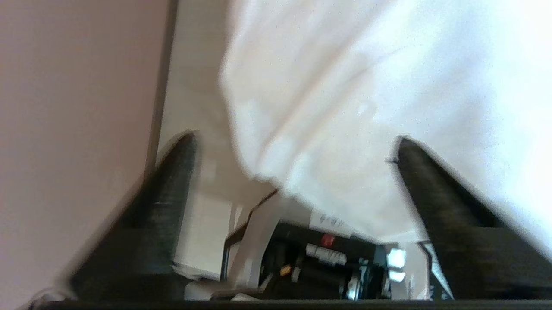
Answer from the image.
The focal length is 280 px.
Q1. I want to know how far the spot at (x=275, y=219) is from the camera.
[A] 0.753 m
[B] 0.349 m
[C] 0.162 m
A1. A

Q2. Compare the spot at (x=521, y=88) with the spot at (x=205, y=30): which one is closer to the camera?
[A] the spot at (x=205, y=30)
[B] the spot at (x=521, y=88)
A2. B

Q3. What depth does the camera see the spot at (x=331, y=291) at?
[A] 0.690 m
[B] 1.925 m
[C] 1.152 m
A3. A

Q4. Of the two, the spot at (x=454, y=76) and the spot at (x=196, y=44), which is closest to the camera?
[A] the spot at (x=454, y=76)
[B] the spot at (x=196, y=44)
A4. A

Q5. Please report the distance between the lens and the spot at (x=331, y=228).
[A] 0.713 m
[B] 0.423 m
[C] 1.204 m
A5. A

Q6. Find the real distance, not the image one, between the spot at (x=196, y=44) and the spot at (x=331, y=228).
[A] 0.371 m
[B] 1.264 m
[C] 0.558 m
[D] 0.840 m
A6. D

